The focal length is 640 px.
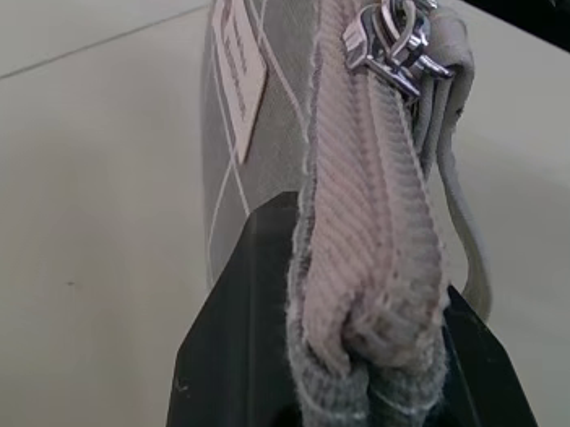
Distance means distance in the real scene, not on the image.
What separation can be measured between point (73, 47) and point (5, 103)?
6.3 cm

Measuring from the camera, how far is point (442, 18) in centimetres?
7.3

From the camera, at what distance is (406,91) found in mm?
73

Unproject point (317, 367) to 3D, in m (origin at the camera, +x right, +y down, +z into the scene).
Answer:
(0.003, 0.014, 0.058)

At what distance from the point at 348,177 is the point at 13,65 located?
263 millimetres

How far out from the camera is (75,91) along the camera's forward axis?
28.4 centimetres

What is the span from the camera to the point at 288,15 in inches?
4.70

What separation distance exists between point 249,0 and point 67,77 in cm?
17.6

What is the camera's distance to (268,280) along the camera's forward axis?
7.2 cm

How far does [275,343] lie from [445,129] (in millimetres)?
37

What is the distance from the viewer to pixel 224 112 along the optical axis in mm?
154

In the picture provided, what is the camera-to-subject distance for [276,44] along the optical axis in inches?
4.92

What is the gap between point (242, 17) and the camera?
146 millimetres

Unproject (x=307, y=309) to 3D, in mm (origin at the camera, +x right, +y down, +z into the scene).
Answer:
(2, 9, 60)

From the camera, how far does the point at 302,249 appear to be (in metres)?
0.07

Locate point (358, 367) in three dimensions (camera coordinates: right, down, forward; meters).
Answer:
(0.006, 0.014, 0.058)
